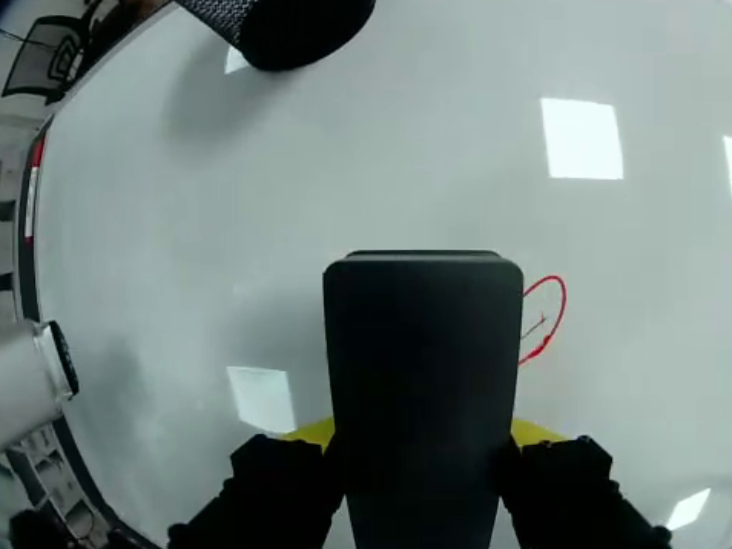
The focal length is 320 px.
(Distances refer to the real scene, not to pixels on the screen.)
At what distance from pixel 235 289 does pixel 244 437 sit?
3.60 inches

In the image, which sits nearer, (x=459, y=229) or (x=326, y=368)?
(x=459, y=229)

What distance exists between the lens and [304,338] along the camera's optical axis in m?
0.152

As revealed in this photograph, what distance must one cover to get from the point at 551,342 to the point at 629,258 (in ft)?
0.180

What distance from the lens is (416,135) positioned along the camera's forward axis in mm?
131

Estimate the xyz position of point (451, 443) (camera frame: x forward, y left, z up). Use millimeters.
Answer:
(76, -22, -46)

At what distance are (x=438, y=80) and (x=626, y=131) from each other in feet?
0.307

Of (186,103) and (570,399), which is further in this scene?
(186,103)

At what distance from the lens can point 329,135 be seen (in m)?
0.141

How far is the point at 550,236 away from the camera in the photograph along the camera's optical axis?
12.0 centimetres

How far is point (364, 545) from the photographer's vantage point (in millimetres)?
85

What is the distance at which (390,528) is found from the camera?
0.268 ft

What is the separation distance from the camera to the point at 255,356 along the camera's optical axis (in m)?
0.161

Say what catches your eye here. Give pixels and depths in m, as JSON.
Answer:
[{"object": "eraser", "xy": [425, 374], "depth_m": 0.076}]

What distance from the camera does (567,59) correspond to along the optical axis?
10.9 centimetres

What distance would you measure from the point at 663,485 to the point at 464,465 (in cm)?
17.9

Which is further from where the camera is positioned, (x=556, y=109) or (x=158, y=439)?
(x=158, y=439)

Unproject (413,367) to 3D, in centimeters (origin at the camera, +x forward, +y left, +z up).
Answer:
(7.6, -1.1, -2.3)
